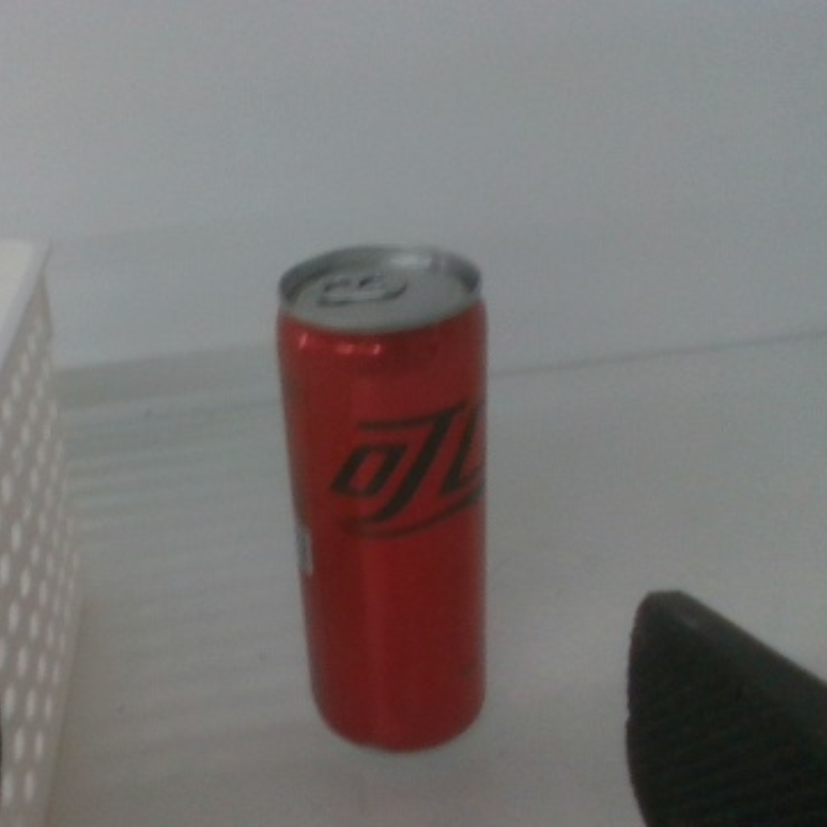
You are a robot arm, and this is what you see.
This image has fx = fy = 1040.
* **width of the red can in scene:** 5.1 centimeters
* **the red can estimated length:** 15.1 centimeters
